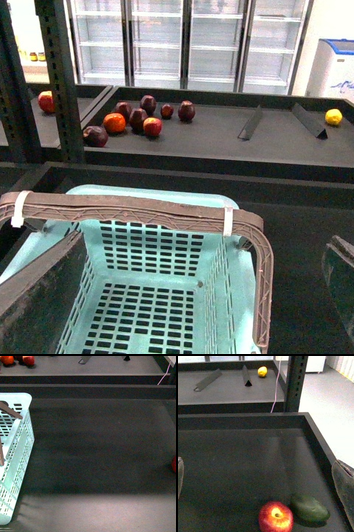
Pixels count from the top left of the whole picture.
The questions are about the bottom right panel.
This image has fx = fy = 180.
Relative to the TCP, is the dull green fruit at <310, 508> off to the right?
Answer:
Yes
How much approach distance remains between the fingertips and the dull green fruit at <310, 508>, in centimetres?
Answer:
20.6 cm
